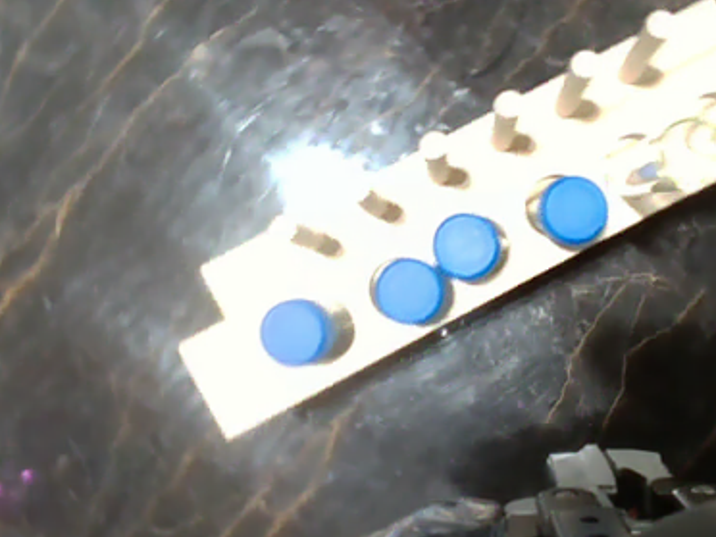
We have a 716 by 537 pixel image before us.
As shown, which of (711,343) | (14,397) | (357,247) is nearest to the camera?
(357,247)

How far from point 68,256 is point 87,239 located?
11 millimetres

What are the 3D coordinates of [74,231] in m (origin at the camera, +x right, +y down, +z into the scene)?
(-0.120, -0.015, 0.388)

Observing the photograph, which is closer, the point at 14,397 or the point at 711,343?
the point at 711,343

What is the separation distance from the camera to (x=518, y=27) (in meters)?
0.369

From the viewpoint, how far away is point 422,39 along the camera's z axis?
1.224 feet

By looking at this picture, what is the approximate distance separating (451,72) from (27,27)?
18.0 cm

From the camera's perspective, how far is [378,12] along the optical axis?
1.230 ft

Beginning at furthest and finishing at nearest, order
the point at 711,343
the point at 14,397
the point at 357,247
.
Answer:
the point at 14,397
the point at 711,343
the point at 357,247

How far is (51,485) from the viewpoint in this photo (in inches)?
15.28

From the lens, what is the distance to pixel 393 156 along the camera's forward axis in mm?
375

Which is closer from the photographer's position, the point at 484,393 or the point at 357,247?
the point at 357,247

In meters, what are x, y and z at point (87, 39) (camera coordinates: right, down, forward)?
(-0.113, -0.097, 0.387)

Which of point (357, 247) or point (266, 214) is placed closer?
point (357, 247)

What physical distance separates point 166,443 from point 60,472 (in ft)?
0.152

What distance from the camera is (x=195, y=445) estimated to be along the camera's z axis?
15.05 inches

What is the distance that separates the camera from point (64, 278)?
388 mm

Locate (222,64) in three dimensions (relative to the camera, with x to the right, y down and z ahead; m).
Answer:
(-0.057, -0.087, 0.381)

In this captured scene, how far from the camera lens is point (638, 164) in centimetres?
28.7

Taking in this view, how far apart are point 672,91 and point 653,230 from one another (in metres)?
0.089

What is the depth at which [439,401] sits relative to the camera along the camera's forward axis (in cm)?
37.2

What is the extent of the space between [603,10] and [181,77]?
7.16 inches

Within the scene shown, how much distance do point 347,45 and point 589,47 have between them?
0.103 metres
